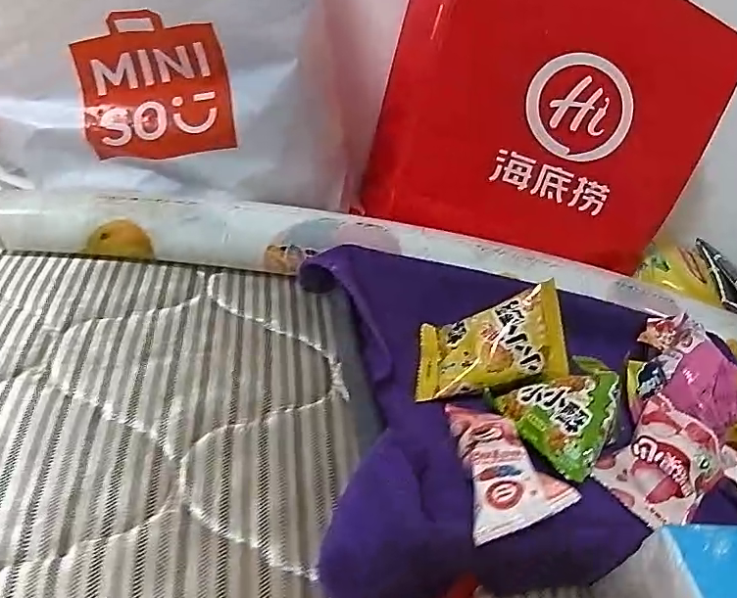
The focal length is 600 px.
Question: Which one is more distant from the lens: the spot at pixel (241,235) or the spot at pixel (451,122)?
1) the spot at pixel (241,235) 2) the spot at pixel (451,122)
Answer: 2

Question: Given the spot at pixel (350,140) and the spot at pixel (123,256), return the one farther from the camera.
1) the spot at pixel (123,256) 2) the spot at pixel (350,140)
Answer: 2

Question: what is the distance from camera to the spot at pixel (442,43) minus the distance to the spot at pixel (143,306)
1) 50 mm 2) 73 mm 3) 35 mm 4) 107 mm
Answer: 1

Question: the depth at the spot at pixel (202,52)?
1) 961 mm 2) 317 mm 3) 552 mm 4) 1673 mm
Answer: 2

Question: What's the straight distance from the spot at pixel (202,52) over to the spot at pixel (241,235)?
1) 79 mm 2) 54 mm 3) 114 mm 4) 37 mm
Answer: 3

